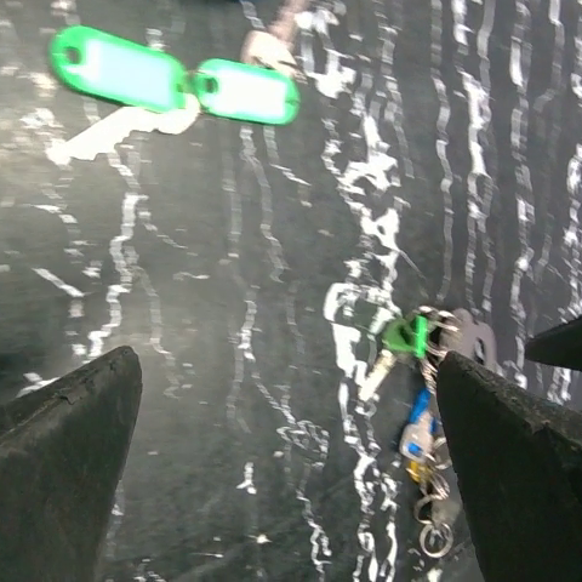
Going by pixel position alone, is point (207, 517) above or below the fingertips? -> below
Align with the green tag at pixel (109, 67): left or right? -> left
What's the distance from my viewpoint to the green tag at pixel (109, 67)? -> 182 millimeters
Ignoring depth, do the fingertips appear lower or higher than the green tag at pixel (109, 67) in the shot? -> lower
